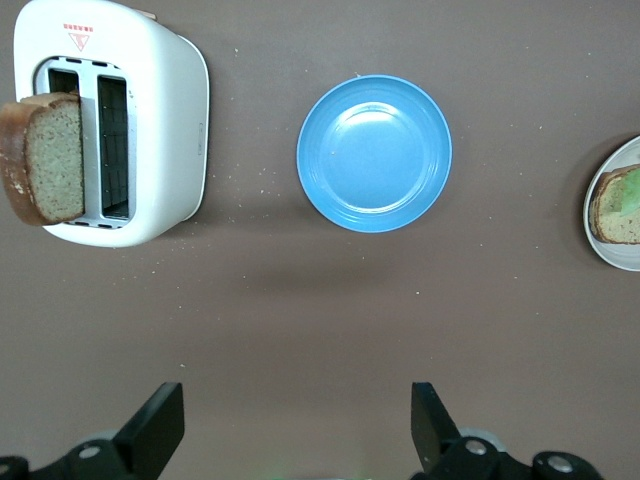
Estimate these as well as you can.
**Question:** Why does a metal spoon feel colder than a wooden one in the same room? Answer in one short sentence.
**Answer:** Metal conducts heat away from your hand faster than wood does.

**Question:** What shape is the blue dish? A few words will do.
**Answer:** Round, like a circle

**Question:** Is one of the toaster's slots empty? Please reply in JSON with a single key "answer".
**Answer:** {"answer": "yes"}

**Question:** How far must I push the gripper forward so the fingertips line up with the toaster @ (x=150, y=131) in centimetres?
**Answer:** Around 20.1 cm.

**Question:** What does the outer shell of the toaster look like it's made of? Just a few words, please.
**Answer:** White plastic

